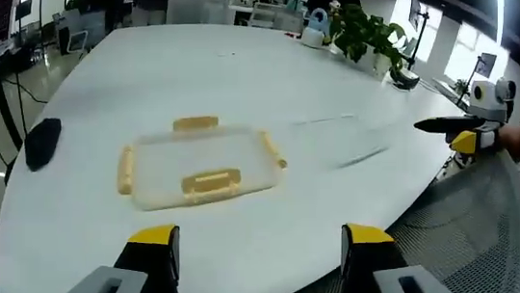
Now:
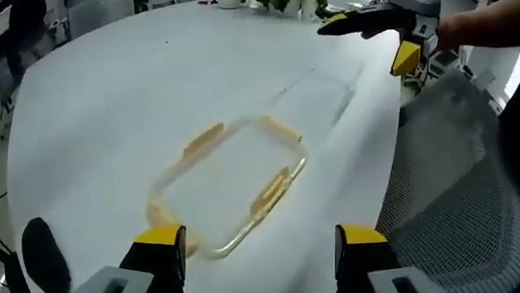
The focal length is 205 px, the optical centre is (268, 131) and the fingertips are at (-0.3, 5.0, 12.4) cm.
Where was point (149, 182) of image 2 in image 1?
[139, 135]
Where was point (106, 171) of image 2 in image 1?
[120, 115]
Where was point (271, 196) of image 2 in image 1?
[208, 186]
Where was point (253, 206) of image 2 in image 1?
[184, 183]
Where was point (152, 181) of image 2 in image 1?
[141, 136]
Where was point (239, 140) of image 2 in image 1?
[228, 141]
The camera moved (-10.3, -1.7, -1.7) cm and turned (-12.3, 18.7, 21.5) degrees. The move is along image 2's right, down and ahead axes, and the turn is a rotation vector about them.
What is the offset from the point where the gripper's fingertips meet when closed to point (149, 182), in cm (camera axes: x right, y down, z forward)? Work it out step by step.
In image 1: (139, 135)
Lens distortion: too large to triangulate
Depth ~ 19.7 cm
Right of the camera ~ -13.4 cm
Down from the camera ~ 5.7 cm
From the fingertips = (right, down, depth) - fingertips = (-13.4, 5.7, 19.7) - (-0.3, 5.0, 12.4) = (-13.1, 0.7, 7.3) cm
Between the fingers? no
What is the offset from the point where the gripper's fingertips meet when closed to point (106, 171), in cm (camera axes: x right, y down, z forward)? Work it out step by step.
In image 1: (120, 115)
Lens distortion: too large to triangulate
Depth ~ 19.2 cm
Right of the camera ~ -20.3 cm
Down from the camera ~ 4.9 cm
From the fingertips = (right, down, depth) - fingertips = (-20.3, 4.9, 19.2) - (-0.3, 5.0, 12.4) = (-20.0, -0.1, 6.8) cm
Between the fingers? no
